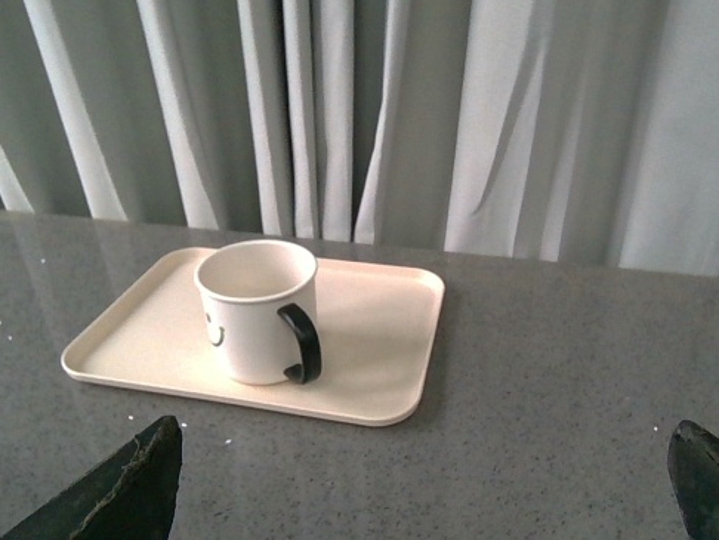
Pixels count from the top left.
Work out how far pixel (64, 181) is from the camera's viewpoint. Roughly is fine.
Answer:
Approx. 79 cm.
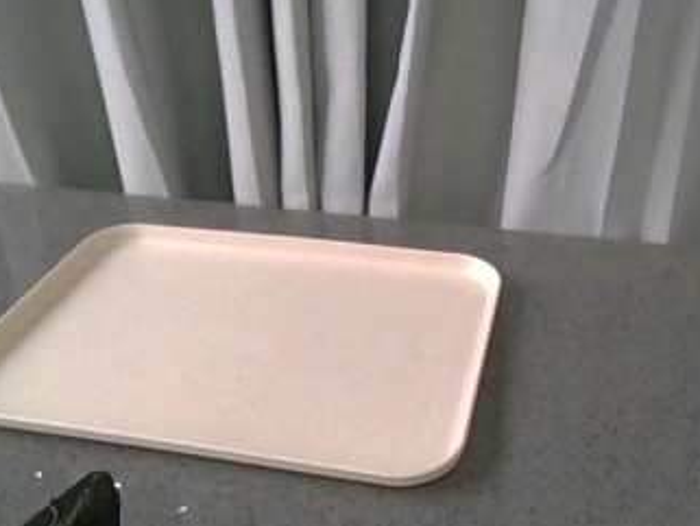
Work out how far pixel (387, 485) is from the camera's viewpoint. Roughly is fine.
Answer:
Approx. 43 cm.
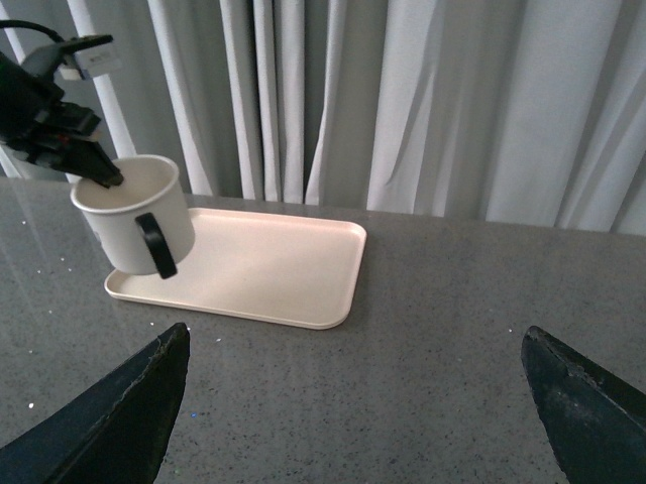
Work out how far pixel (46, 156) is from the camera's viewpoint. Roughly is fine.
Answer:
Approx. 33 cm.
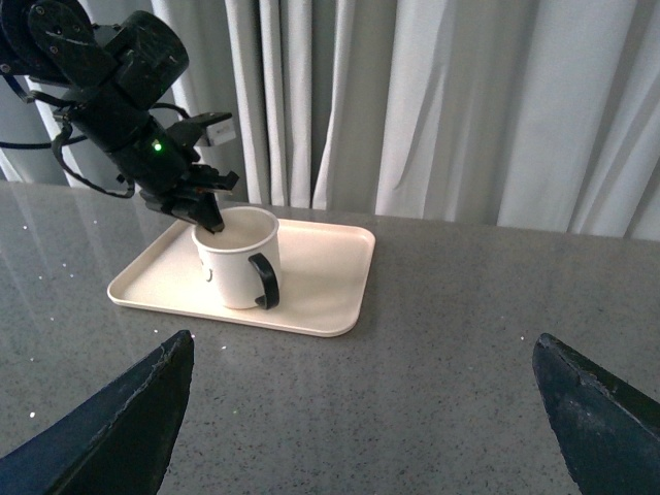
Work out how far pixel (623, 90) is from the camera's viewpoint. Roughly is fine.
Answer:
Approx. 49 cm.
